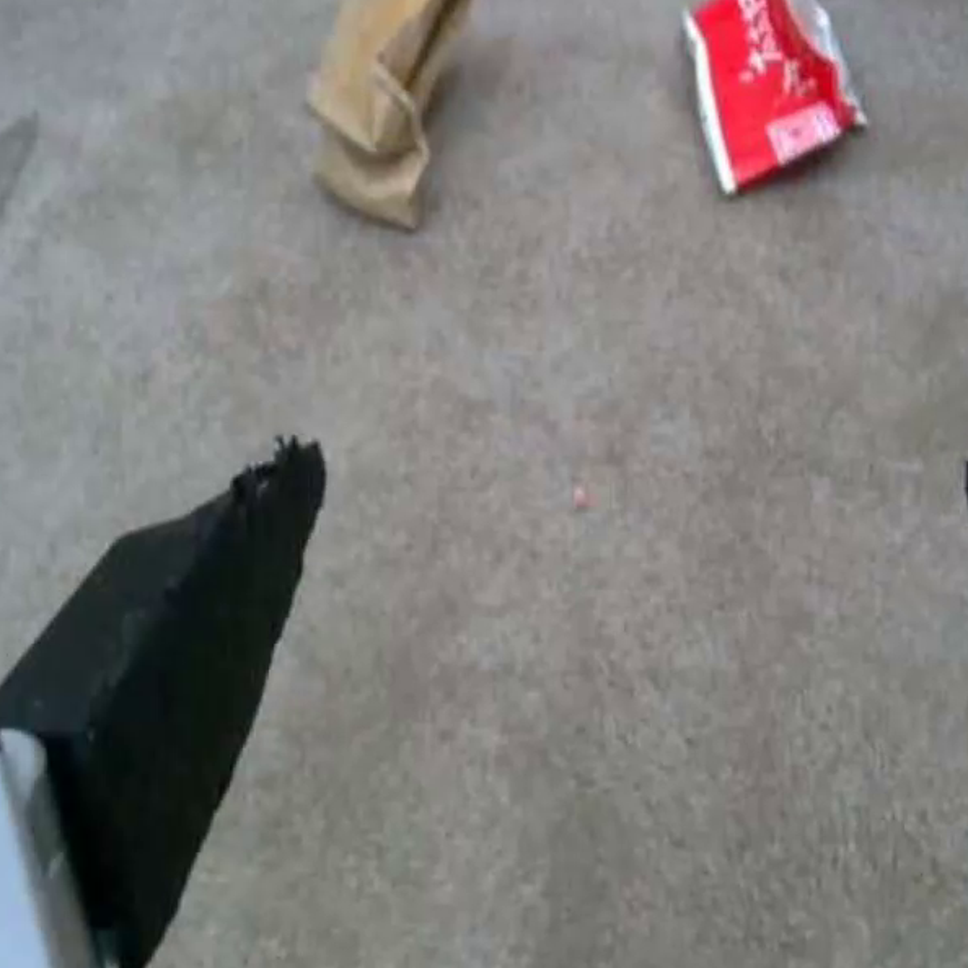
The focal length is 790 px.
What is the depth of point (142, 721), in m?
0.079
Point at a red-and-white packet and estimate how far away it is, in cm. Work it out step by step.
Pixel: (774, 88)
Edge pixels: (698, 90), (834, 40)
Apparent span = √((834 − 698)² + (90 − 40)²) = 145 px
Real span ≈ 9.0 cm
Distance = focal length × real span / apparent span = 790 × 9.0 / 145 = 49.0 cm
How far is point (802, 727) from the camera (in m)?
0.298
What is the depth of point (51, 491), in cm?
38.0
